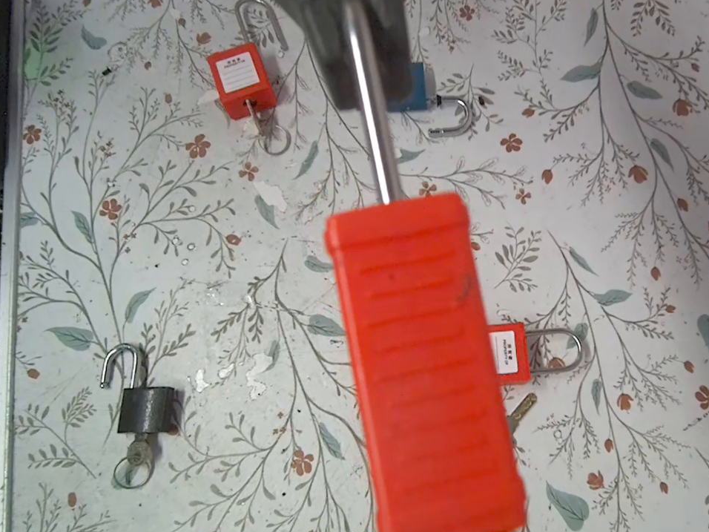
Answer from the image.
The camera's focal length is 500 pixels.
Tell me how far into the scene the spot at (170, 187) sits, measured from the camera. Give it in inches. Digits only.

17.1

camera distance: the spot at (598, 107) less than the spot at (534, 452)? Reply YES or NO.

NO

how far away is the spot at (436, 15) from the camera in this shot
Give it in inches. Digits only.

17.8

